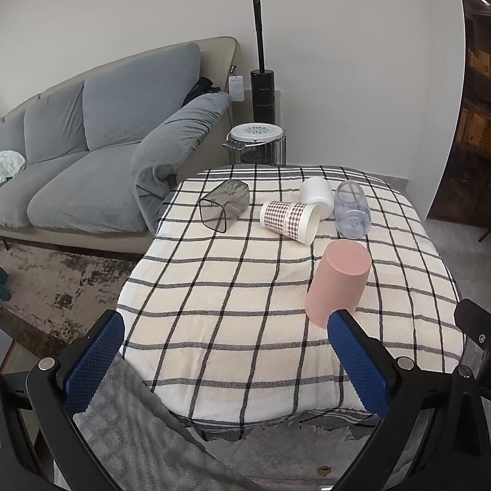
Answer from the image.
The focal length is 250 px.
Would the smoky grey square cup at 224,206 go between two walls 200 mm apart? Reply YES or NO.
YES.

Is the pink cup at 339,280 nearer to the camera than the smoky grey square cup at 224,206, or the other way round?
The pink cup.

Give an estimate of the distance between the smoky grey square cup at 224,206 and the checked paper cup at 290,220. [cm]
11.5 cm.

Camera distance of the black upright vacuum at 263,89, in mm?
973 mm.

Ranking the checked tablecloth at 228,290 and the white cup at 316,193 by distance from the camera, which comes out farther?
The white cup.

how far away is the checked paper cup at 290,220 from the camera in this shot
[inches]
15.6 in.

